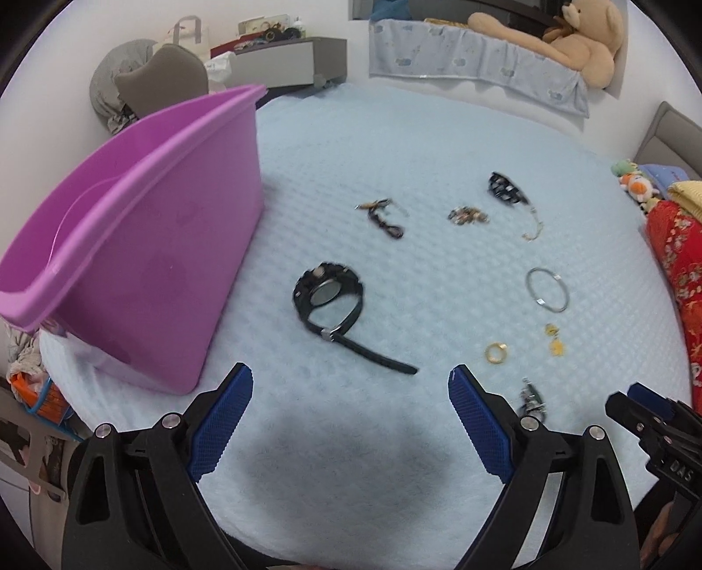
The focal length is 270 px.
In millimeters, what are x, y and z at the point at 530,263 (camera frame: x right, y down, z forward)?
(247, -41, 311)

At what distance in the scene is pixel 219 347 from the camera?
0.239 meters

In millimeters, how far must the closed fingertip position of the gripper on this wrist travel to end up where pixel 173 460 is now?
94

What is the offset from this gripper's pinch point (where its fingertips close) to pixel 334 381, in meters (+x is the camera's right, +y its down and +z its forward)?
(-0.015, 0.041, 0.092)

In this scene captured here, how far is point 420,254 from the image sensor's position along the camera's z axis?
0.314 m

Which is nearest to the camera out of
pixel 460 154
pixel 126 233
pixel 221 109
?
pixel 126 233

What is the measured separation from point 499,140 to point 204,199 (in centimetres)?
78.9

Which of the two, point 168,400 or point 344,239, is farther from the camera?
point 344,239

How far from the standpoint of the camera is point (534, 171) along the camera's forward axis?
504 mm

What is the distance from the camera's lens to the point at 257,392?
8.42 inches

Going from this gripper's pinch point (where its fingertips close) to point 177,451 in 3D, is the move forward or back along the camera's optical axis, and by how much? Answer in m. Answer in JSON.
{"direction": "back", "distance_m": 0.074}

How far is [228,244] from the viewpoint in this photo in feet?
0.843

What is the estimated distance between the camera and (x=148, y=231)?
4.98 inches

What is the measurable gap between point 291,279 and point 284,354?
89 millimetres

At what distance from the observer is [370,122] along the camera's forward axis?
2.015 ft

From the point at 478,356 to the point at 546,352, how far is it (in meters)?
0.090

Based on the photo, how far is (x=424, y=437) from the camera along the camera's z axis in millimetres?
192

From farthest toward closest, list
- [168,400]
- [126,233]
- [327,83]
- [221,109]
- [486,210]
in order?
[327,83], [486,210], [168,400], [221,109], [126,233]

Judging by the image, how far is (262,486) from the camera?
16.5 cm

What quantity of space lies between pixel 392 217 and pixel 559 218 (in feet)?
1.131

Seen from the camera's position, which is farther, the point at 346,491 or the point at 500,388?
the point at 500,388

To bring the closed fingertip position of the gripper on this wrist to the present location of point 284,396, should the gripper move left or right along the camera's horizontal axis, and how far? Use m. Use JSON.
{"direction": "left", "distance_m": 0.058}

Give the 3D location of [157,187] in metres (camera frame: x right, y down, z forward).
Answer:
(-0.120, -0.065, 0.125)

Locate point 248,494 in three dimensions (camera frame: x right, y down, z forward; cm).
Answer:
(-8.2, 16.1, 15.9)

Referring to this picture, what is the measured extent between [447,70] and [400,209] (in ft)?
3.633

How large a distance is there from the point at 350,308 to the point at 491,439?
0.207m

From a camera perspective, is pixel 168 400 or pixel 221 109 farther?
pixel 168 400
